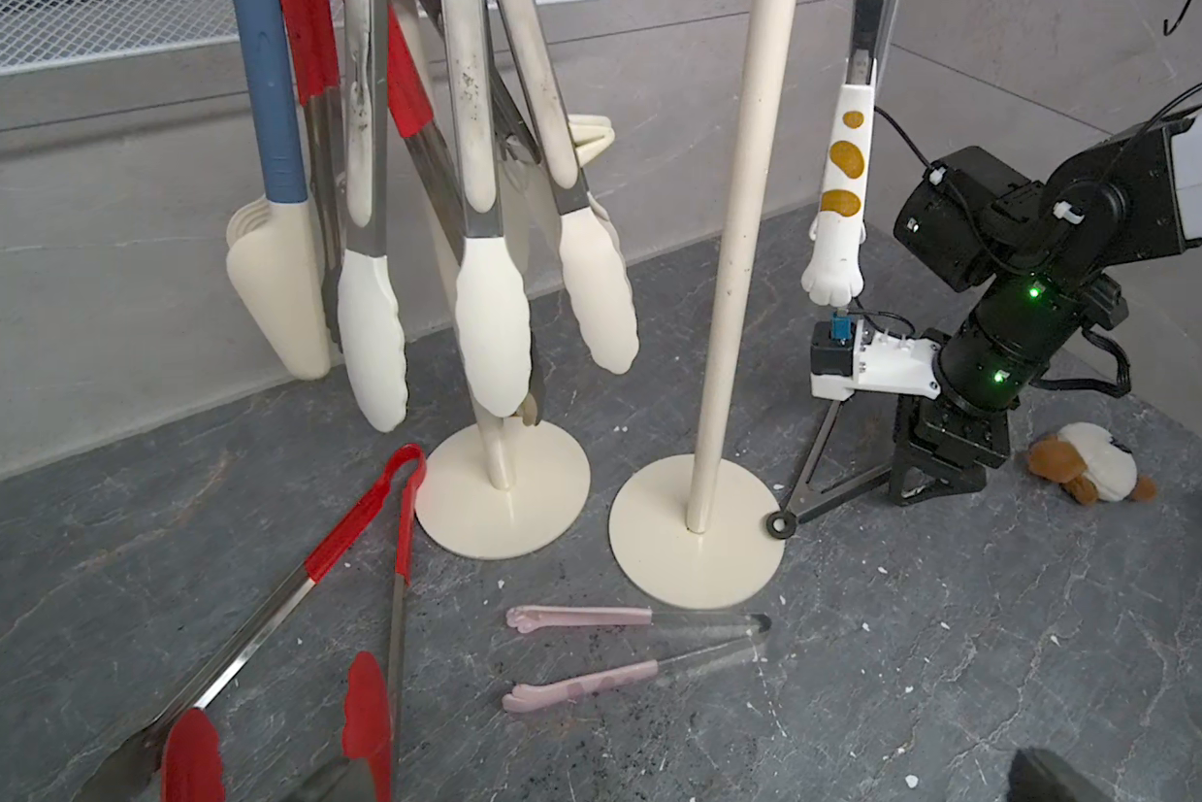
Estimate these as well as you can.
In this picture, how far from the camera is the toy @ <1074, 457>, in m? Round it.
Maybe 0.55 m.
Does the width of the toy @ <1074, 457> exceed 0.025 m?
yes
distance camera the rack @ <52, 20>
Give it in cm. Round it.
The camera is 37 cm from the rack @ <52, 20>.
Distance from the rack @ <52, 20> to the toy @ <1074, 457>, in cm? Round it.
Roughly 75 cm.
